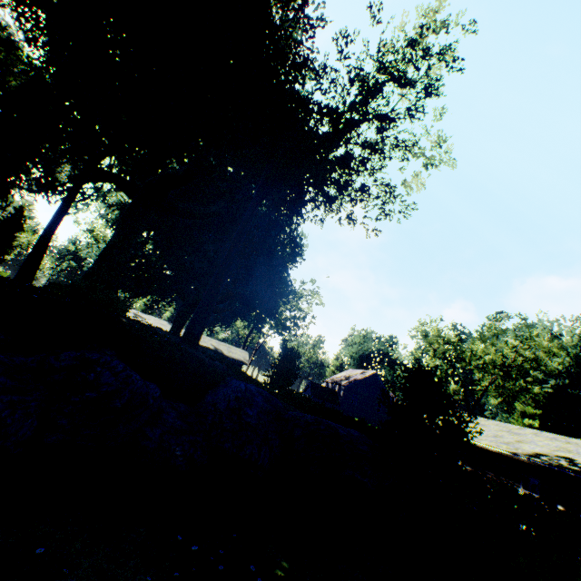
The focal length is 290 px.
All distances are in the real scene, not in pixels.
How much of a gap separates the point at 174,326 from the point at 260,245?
17.2 meters

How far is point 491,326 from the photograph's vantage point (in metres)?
37.4

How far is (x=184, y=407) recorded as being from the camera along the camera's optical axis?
9141 mm

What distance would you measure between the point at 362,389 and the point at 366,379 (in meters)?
1.94

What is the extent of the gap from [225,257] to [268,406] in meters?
7.14

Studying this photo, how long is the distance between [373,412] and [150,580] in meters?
55.0

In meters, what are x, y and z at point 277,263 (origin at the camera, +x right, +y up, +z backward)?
(-1.62, 3.29, -35.72)

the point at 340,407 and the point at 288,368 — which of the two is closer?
the point at 288,368

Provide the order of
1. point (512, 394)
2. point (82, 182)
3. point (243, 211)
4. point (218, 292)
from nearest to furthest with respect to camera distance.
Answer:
point (218, 292), point (82, 182), point (243, 211), point (512, 394)

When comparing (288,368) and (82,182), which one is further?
(288,368)

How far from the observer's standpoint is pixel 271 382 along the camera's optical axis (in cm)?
3384

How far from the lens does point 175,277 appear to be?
115ft

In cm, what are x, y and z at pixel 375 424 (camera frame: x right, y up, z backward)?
(1547, -2440, -5294)

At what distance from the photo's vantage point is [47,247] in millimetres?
18047

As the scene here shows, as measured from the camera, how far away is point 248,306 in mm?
41375

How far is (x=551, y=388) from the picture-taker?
57000mm

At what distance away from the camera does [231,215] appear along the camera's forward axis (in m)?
32.2

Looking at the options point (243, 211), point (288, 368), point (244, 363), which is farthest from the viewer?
point (244, 363)

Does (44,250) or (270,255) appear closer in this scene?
(44,250)

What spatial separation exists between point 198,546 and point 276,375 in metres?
29.3

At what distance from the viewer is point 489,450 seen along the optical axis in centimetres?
1911

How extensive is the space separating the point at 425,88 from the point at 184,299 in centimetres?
3555

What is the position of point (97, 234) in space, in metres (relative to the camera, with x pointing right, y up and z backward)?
(-37.42, 10.83, -56.34)
